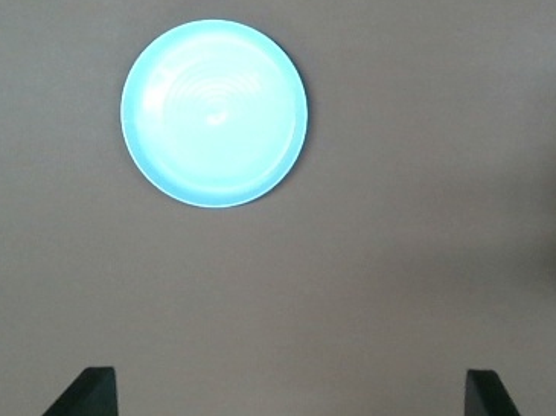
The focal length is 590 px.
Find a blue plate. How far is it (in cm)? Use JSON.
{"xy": [212, 105], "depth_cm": 59.9}
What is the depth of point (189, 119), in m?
0.600
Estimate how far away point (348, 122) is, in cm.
60.5
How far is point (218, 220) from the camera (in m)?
0.615
